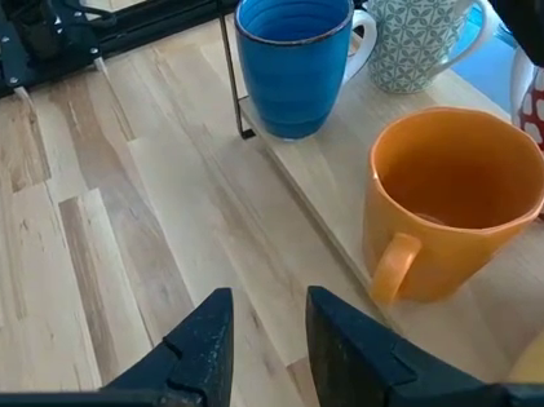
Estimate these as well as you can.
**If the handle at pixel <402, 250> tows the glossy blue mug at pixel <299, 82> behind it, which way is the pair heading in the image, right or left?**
right

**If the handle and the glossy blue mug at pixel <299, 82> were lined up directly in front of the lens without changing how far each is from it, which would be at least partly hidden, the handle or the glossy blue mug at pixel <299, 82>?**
the glossy blue mug

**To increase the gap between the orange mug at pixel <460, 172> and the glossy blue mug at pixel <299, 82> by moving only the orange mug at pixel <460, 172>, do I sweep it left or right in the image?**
right

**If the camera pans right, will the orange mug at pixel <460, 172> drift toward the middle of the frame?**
yes

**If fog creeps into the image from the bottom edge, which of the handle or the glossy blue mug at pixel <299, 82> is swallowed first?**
the handle

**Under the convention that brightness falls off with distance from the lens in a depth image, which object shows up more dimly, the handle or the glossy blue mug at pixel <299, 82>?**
the glossy blue mug

